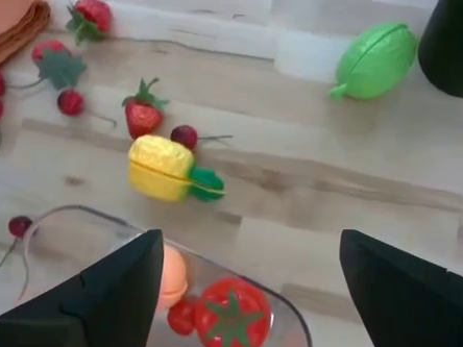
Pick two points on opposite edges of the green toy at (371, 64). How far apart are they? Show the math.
Real size ≈ 4.6 cm
Endpoints: (351, 44), (393, 86)
Size in pixels = sqrt((393 - 351)^2 + (86 - 44)^2) = 59 px
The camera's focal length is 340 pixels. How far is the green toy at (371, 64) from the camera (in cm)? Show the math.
Depth = focal length * real size / size in pixels = 340 * 4.6 / 59 = 26.5 cm
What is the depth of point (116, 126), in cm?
30.8
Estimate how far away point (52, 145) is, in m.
0.310
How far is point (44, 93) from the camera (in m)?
0.320
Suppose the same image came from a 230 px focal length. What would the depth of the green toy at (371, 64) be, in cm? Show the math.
Depth = focal length * real size / size in pixels = 230 * 4.6 / 59 = 17.9 cm
